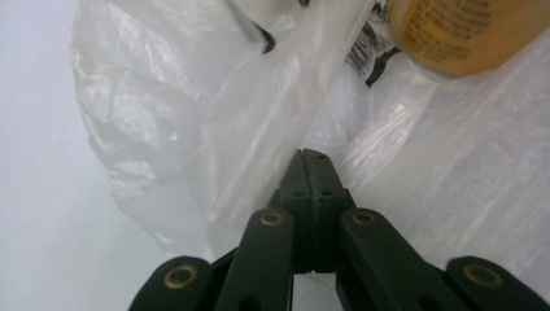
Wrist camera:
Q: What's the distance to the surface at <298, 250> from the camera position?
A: ~7.8cm.
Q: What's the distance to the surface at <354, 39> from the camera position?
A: ~11.0cm.
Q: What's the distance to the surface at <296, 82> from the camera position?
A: ~11.8cm.
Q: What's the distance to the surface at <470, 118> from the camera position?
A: ~9.4cm.
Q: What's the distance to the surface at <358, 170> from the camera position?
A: ~10.1cm.
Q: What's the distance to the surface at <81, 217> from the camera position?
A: ~14.1cm.
